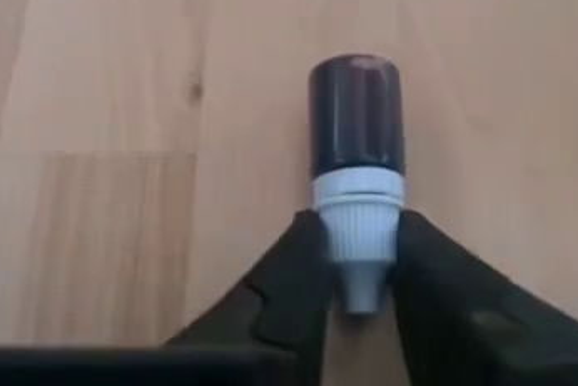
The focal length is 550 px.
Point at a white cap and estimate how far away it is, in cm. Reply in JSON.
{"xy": [356, 191], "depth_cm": 9.8}
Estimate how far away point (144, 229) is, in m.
0.114
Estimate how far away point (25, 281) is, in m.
0.111
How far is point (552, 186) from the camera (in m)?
0.114
